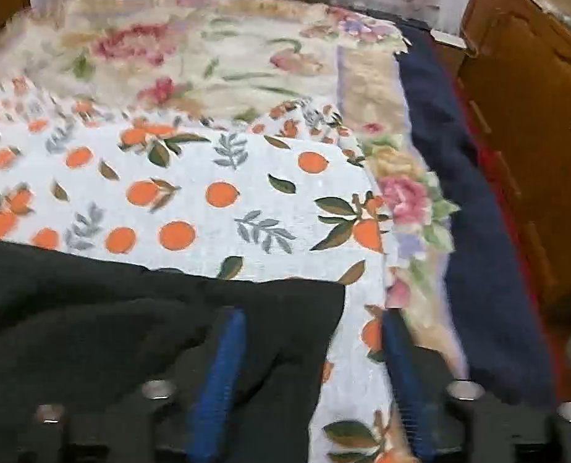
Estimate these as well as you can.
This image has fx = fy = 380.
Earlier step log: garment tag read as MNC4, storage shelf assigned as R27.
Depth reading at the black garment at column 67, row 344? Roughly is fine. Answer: 0.15 m.
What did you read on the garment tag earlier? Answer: MNC4
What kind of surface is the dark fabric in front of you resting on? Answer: A white cloth with an orange fruit print
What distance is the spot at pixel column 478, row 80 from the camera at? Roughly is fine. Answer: 1.46 m.
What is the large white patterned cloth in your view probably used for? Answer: Covering a bed or similar surface
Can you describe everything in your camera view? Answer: A black piece of fabric lies on a white cloth printed with orange fruit and leaves. Under and beyond that is a floral-patterned cloth with pink flowers, bordered by dark navy fabric, and there is brown wood at the right. The blurry blue and black parts of my gripper show along the bottom.
